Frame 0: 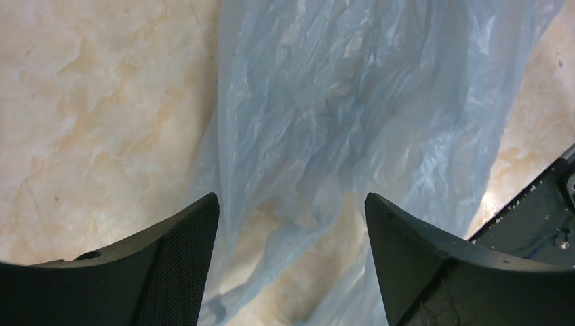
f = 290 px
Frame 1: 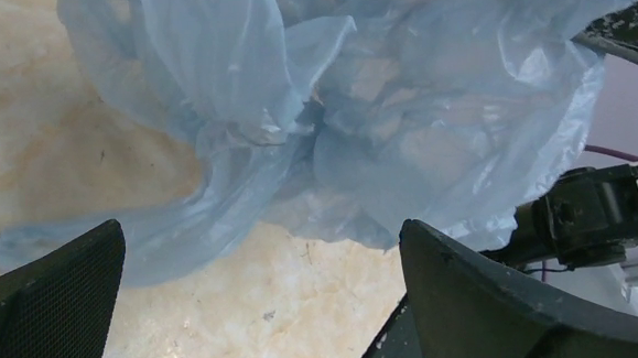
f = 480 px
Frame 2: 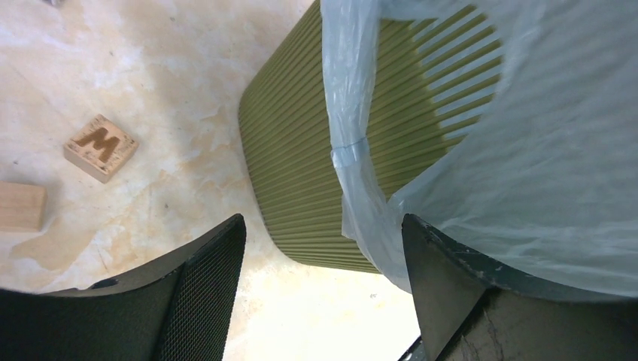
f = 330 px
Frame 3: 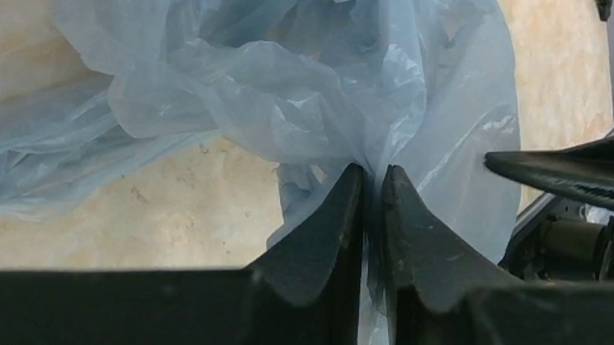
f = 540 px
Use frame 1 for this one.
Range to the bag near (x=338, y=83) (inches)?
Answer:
About 7.0in
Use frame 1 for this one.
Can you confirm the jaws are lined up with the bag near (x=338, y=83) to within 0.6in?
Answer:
No
